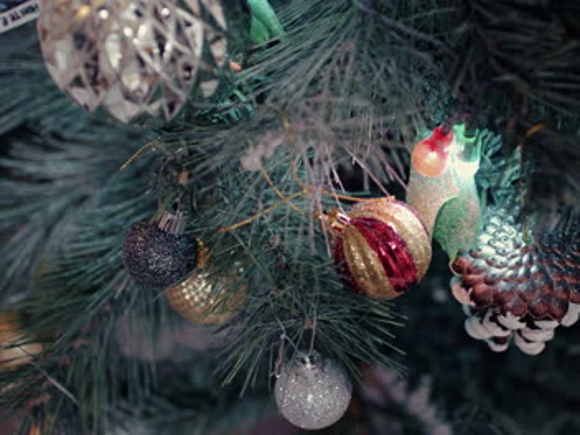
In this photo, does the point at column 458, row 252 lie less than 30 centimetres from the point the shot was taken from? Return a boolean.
False
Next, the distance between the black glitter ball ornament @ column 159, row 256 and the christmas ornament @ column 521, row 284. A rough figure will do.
19 centimetres.
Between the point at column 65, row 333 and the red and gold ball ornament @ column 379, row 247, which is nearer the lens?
The red and gold ball ornament @ column 379, row 247.
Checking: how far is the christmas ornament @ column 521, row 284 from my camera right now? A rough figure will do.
47 centimetres.
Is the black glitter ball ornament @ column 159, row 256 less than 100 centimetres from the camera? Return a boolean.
True
